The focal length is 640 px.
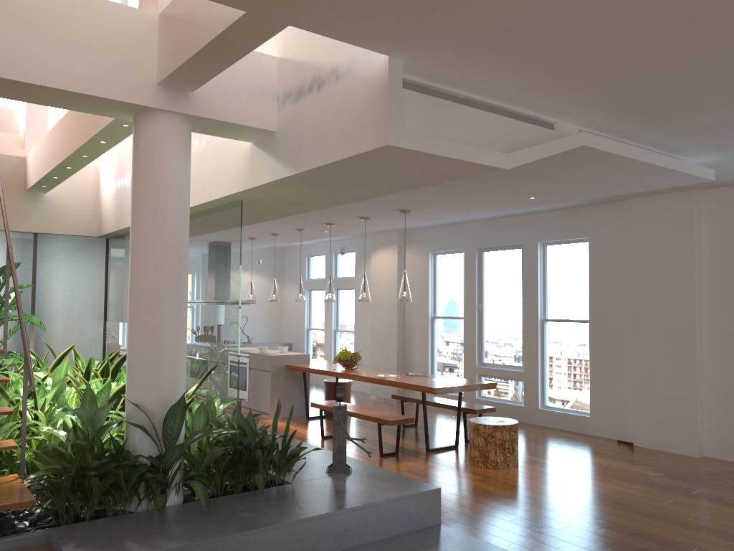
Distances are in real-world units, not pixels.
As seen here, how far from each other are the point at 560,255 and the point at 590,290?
0.70 m

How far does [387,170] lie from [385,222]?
13.8ft

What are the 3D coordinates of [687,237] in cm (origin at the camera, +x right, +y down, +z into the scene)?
(329, -39, 654)

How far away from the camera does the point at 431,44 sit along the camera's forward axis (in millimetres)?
2975

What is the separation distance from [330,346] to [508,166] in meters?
8.65

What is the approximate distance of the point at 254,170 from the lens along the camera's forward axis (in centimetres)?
423

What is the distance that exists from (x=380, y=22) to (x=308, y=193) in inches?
72.0

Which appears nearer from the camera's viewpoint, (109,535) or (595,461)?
(109,535)

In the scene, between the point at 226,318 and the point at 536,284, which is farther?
the point at 536,284

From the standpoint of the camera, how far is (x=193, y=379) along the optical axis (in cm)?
532

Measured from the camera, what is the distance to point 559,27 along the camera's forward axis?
279 cm

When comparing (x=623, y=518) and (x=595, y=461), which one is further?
(x=595, y=461)

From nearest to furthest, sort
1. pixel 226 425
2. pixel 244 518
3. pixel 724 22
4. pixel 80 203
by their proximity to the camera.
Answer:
pixel 724 22, pixel 244 518, pixel 226 425, pixel 80 203

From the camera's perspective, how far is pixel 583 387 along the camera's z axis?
7666 mm

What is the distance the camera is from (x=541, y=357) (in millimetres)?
8141

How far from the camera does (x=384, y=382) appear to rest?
6815 mm

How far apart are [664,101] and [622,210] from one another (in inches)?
145

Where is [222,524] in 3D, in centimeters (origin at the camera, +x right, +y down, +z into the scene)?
(-73, 126, 321)

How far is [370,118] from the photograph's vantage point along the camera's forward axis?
322cm

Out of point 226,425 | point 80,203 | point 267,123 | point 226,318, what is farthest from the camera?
point 80,203

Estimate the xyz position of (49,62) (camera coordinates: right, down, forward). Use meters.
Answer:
(-1.61, -1.08, 3.23)

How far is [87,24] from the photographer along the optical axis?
334 cm

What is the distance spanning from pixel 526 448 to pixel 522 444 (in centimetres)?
21
